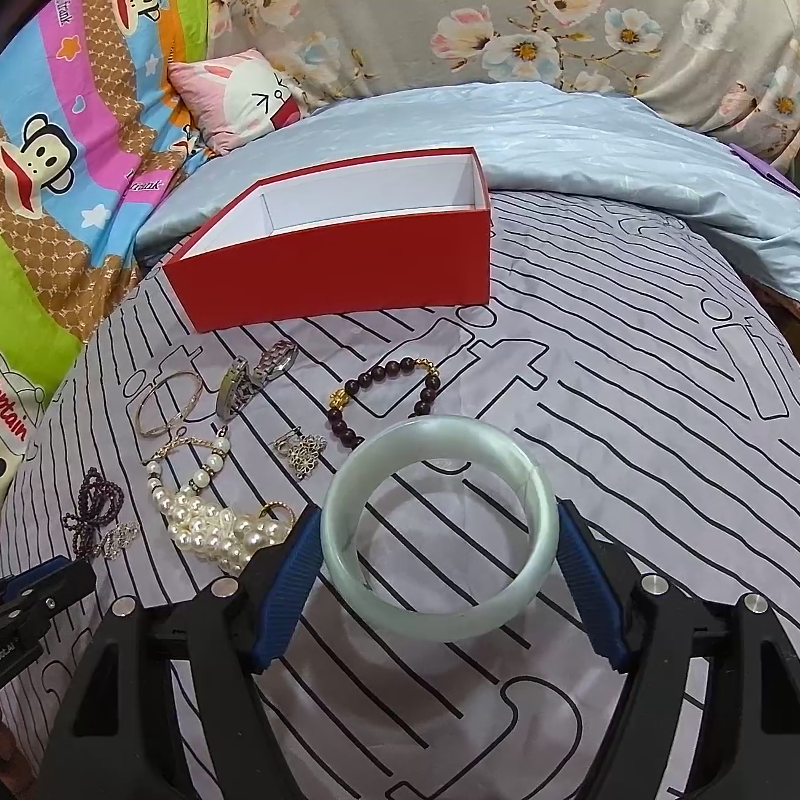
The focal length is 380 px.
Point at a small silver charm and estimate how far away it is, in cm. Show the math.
Location: (303, 453)
Opposite edges: (286, 462), (318, 435)
Size in pixels = sqrt((318 - 286)**2 + (462 - 435)**2) = 42 px
True size ~ 2.1 cm
Distance from the camera = focal length * true size / size in pixels = 380 * 2.1 / 42 = 19.0 cm
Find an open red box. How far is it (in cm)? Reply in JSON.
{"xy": [340, 271], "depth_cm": 21.5}
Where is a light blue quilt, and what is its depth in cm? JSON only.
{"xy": [623, 160], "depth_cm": 37.3}
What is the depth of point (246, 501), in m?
0.167
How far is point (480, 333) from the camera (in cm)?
21.9
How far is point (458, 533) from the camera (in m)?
0.151
